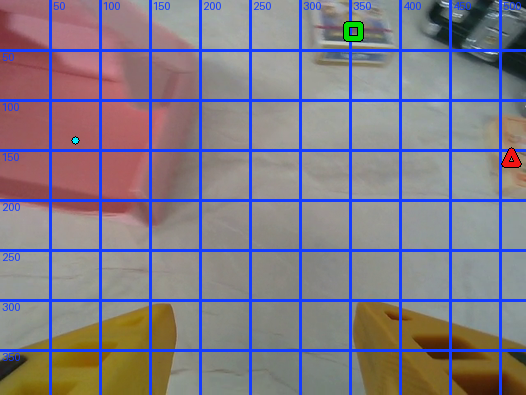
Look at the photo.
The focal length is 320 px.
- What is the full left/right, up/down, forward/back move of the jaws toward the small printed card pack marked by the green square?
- 0.071m right, 0.079m up, 0.212m forward
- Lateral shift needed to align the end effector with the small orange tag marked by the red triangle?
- 0.168m right
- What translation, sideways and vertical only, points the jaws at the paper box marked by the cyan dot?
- 0.121m left, 0.015m up
